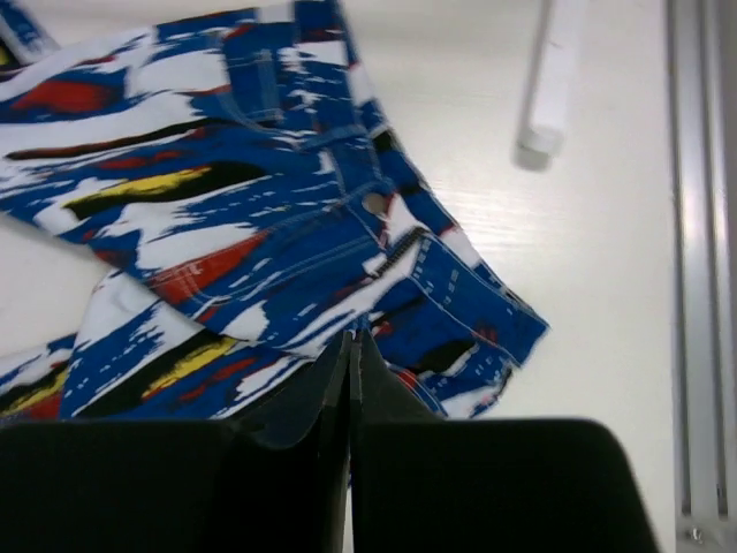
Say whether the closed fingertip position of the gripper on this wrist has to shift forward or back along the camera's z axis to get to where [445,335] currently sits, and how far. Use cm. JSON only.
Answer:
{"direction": "forward", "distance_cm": 18.4}

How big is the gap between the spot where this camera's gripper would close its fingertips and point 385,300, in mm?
180

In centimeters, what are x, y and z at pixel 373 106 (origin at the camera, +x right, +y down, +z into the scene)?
(0.2, -14.3, 37.6)

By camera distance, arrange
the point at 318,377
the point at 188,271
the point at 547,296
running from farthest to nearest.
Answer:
the point at 547,296 → the point at 188,271 → the point at 318,377

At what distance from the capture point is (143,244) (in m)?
0.325

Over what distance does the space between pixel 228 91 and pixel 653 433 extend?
1.429 feet

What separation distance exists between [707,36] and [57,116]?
22.38 inches

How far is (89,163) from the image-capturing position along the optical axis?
0.345 metres

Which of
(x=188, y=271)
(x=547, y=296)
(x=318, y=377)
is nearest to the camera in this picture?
(x=318, y=377)

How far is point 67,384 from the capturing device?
305 mm

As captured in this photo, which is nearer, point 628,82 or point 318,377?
point 318,377

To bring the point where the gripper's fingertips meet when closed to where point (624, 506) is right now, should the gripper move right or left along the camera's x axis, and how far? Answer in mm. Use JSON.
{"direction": "right", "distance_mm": 22}

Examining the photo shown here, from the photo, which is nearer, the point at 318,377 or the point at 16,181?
the point at 318,377

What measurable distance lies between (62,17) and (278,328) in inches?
13.13

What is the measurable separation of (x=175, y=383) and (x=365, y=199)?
0.192 meters

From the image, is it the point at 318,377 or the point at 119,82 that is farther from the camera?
the point at 119,82

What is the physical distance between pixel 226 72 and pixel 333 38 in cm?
9.5

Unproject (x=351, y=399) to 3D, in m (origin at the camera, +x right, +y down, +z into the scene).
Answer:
(-0.004, 0.023, 0.089)

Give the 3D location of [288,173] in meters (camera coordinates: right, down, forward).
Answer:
(-0.062, -0.080, 0.344)

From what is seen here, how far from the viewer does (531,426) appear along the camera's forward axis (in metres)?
0.033

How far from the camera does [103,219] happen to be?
0.331 m

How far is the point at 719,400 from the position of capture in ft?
1.215

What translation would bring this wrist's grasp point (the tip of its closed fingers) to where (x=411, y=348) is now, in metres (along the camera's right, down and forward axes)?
(0.035, 0.030, 0.178)

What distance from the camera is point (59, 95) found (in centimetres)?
36.6

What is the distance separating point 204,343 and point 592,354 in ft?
0.979

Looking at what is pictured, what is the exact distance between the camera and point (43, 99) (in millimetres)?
364

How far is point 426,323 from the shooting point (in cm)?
33.2
